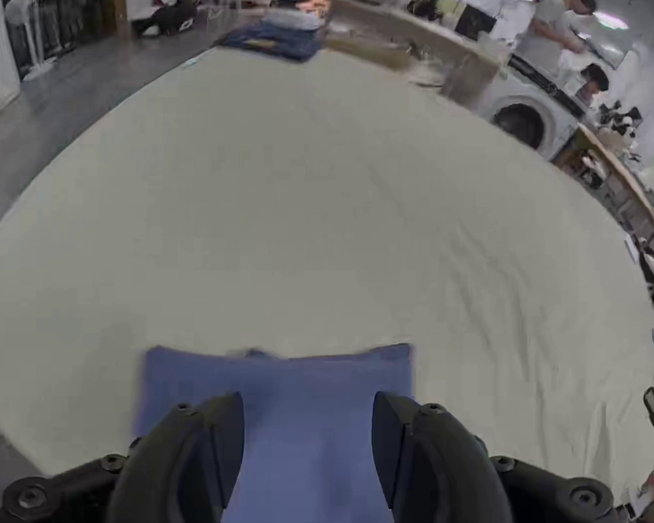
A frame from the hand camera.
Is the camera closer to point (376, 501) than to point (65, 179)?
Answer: Yes.
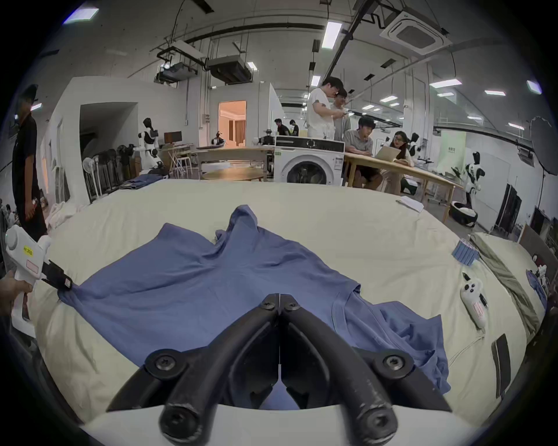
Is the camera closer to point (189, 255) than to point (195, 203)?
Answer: Yes.
